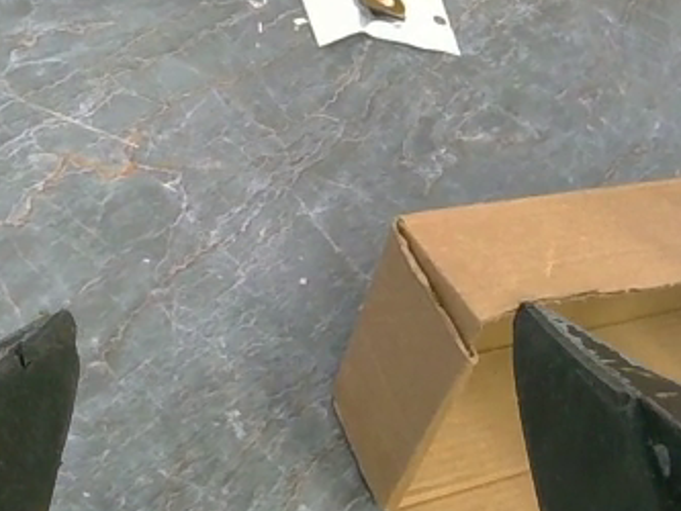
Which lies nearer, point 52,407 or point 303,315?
point 52,407

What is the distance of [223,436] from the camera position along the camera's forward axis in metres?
0.282

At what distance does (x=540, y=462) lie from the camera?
0.133 metres

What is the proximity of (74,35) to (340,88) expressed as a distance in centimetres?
12.8

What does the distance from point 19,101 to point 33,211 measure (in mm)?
58

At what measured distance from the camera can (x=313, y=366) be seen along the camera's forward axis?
1.006ft

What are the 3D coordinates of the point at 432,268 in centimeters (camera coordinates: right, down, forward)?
(2.6, 0.4, 22.7)

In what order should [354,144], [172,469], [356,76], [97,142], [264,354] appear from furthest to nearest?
[356,76]
[354,144]
[97,142]
[264,354]
[172,469]

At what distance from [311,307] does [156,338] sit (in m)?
0.063

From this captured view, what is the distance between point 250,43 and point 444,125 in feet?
0.341

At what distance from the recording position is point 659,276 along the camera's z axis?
0.782ft

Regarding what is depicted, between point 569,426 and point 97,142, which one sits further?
point 97,142

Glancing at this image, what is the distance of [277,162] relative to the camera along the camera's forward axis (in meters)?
0.356

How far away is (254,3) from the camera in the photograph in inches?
16.07

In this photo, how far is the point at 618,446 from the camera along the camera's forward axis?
0.101 m

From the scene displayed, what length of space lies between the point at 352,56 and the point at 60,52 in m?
0.143

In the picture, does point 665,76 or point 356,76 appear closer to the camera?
point 356,76

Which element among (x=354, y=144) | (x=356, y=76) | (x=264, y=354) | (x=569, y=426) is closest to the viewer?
(x=569, y=426)

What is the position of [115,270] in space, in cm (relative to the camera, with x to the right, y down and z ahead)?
(-8.7, 0.6, 30.5)

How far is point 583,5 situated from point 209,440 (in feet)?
1.175

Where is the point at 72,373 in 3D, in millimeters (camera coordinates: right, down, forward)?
(-48, 21, 142)

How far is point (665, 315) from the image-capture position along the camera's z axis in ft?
1.202

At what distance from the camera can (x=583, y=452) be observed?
113 mm
